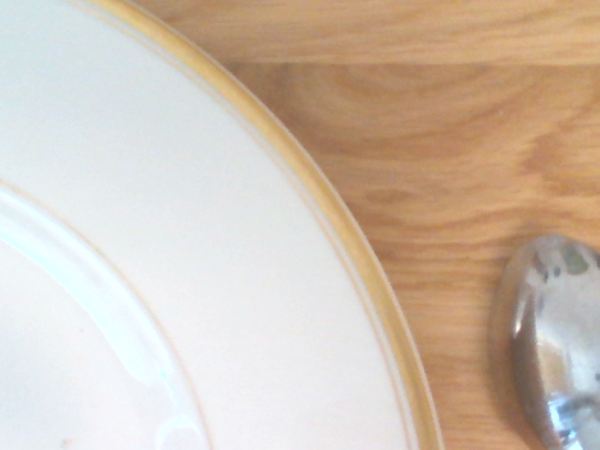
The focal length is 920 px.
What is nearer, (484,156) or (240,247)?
(240,247)

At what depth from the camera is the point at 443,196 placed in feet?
0.662

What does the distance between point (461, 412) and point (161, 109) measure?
89 millimetres

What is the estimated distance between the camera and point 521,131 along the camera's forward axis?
0.203m

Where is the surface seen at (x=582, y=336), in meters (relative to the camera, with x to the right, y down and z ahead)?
(0.056, 0.022, 0.186)

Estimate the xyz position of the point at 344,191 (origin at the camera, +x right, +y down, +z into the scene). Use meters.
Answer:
(0.010, -0.007, 0.202)

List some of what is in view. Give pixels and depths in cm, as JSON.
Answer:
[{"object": "spoon bowl", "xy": [587, 363], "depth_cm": 18.5}, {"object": "plate", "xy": [274, 356], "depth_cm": 17.7}]

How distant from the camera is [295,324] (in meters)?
0.177

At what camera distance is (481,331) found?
19.9cm

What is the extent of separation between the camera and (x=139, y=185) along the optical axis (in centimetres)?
18.2

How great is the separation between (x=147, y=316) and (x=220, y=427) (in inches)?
1.05

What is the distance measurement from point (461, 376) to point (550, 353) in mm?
19

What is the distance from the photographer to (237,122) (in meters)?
0.178

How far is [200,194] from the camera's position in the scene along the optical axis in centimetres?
17.9

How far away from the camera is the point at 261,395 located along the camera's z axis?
17.7 centimetres

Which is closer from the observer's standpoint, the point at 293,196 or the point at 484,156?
the point at 293,196

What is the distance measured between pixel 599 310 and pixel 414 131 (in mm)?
53
